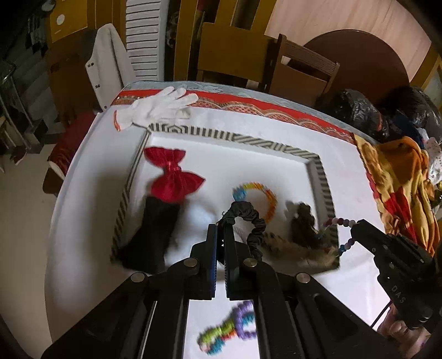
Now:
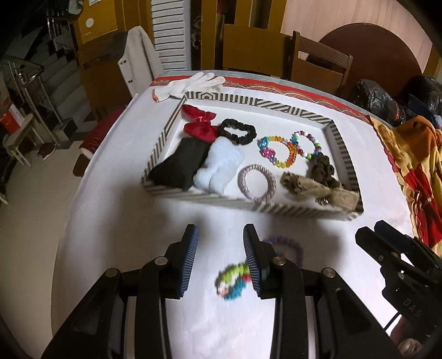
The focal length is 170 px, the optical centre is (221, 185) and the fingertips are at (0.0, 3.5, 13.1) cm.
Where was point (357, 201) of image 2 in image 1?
[334, 256]
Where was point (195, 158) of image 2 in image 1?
[164, 229]
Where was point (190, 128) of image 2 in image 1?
[156, 186]
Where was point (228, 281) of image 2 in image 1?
[208, 340]
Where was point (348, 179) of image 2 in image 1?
[328, 228]
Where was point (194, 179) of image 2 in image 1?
[165, 260]
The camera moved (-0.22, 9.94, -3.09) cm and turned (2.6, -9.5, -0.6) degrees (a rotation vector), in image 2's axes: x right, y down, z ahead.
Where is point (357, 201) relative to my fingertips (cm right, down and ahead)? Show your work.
In image 1: (334, 256)
Lens distortion: too large to triangulate
Depth by eye ≈ 20.4 cm
Right of the camera ≈ 21.3 cm
Down from the camera ≈ 2.5 cm
From the fingertips = (right, down, depth) - fingertips = (21.3, 2.5, 20.4) - (0.0, 3.5, 13.1) = (21.3, -1.0, 7.3) cm
If I closed now, would that point be between the fingertips? no
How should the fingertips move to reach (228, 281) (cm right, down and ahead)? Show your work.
In image 1: (208, 340)
Lens distortion: too large to triangulate
Depth by eye ≈ 17.4 cm
Right of the camera ≈ 0.8 cm
Down from the camera ≈ 11.0 cm
From the fingertips = (right, down, depth) - fingertips = (0.8, 11.0, 17.4) - (0.0, 3.5, 13.1) = (0.8, 7.5, 4.3) cm
If I closed now, would that point be between the fingertips? no
